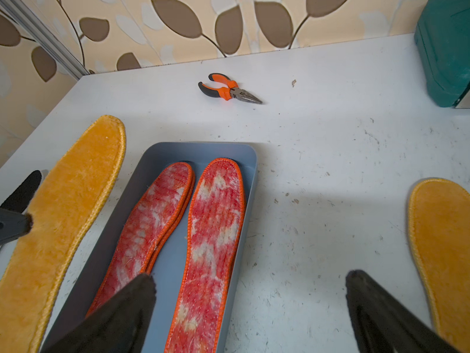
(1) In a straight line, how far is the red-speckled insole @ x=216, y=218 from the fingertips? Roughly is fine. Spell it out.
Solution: Six inches.
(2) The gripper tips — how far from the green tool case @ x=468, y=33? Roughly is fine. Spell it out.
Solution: Sixteen inches.
